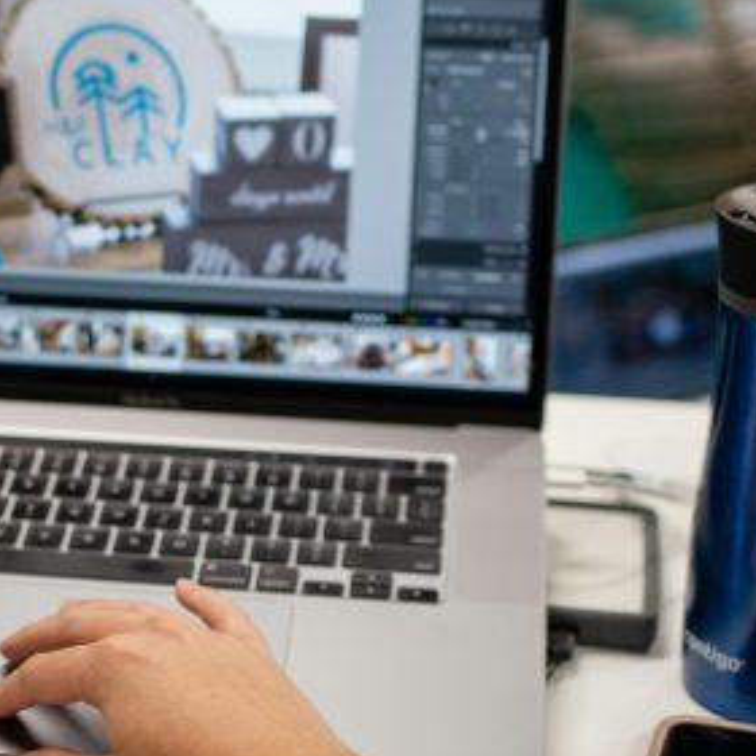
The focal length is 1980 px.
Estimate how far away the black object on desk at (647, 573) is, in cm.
114.3
